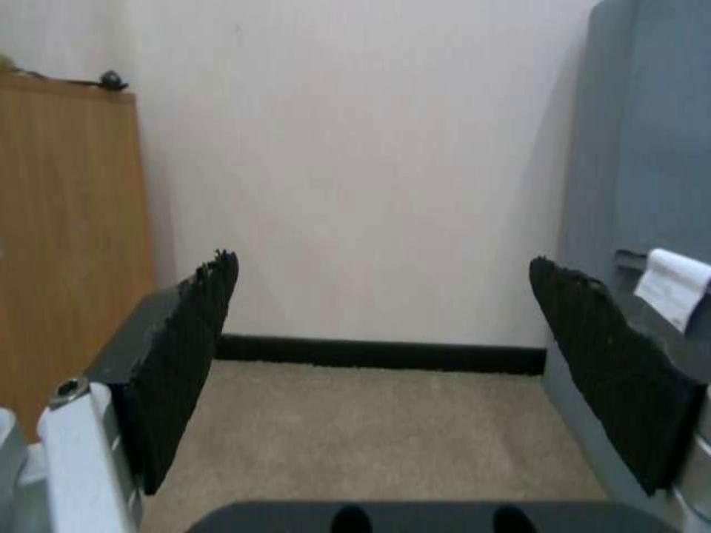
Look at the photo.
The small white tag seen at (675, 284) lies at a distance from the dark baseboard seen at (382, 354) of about 52.3 cm.
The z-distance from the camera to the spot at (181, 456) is 58.5 cm.
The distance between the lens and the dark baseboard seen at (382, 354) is 80.3 cm.
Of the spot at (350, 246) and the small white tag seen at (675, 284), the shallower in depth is the small white tag seen at (675, 284).
